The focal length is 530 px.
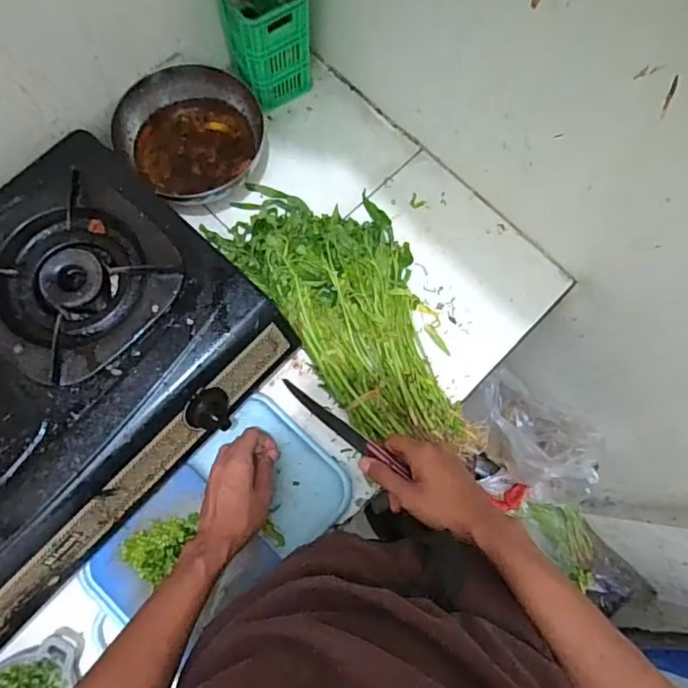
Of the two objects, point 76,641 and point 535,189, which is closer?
point 76,641

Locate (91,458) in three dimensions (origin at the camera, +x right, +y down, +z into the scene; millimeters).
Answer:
(-270, 122, 565)

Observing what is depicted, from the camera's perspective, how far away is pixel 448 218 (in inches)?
30.87

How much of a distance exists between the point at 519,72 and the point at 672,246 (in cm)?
25.6

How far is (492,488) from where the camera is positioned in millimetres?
1180

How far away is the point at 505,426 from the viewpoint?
3.179 ft

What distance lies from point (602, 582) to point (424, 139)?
4.237ft

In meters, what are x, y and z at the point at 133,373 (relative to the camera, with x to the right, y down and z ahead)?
(-0.232, 0.032, 0.584)

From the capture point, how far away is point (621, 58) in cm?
48.2

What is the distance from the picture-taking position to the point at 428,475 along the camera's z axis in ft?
1.677

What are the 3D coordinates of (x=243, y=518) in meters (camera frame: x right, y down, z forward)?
(-0.107, 0.185, 0.560)

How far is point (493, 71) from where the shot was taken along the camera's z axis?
1.958 ft

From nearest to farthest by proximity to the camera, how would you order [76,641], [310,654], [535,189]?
[310,654] → [76,641] → [535,189]

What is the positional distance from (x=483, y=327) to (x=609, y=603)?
113.0 centimetres

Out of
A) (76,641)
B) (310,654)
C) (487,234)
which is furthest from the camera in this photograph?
(487,234)

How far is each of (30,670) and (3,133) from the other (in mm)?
624

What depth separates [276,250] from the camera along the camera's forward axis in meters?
0.686

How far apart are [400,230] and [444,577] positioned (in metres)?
0.498

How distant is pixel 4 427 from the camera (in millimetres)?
564

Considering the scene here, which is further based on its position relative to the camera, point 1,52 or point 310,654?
point 1,52

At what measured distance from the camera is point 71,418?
1.865ft

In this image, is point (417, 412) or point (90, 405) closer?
point (90, 405)

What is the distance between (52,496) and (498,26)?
0.676 m
